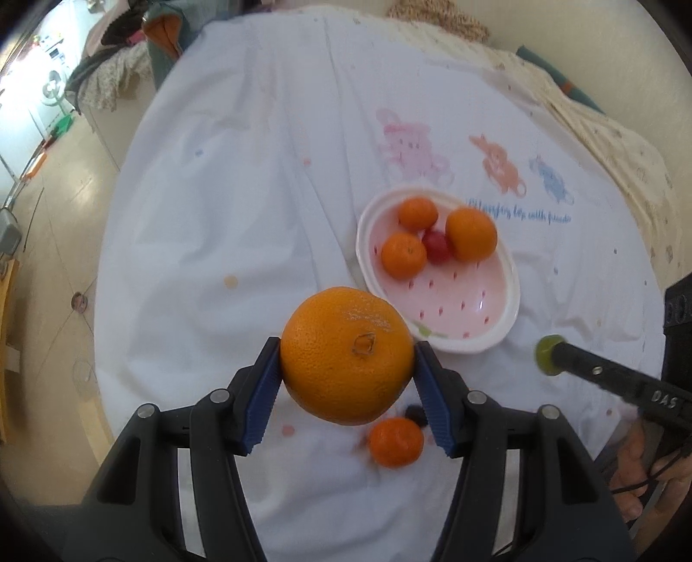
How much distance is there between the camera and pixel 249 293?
0.660ft

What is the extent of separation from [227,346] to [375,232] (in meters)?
0.175

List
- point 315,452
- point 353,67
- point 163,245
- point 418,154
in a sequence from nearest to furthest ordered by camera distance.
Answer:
point 315,452
point 163,245
point 418,154
point 353,67

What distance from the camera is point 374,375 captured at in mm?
95

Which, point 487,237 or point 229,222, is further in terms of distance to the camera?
point 487,237

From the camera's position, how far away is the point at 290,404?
0.591 feet

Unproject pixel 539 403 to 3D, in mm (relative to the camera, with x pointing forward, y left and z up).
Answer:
(215, -214, -139)

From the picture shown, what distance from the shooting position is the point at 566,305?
0.288m

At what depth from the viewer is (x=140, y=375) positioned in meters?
0.156

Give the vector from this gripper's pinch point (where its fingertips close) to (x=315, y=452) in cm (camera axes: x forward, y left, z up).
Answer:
(3.8, 2.4, -9.7)

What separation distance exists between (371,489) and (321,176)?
12.23 inches

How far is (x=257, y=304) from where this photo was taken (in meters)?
0.200

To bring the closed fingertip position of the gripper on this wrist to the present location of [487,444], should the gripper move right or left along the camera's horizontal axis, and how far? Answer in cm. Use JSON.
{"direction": "right", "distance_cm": 3.7}

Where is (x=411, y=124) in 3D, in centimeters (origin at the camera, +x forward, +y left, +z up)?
(37.4, -10.5, 25.0)

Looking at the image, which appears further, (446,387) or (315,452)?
(315,452)

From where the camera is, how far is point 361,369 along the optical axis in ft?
0.309

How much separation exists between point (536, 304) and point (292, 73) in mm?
514

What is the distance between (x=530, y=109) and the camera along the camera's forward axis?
54.3 centimetres

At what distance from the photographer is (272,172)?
259 mm

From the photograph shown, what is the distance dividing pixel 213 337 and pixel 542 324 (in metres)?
0.357

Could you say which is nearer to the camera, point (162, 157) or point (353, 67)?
point (162, 157)

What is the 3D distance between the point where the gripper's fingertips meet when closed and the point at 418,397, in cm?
12.6

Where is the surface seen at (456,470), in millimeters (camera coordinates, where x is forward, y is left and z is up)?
(178, -98, -173)

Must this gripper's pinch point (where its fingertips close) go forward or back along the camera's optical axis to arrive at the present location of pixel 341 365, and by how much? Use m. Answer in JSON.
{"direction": "back", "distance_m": 0.037}

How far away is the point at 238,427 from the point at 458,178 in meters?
0.386

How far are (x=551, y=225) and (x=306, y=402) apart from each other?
461mm

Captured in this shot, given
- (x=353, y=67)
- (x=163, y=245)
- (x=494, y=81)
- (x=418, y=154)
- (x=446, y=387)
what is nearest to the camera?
(x=446, y=387)
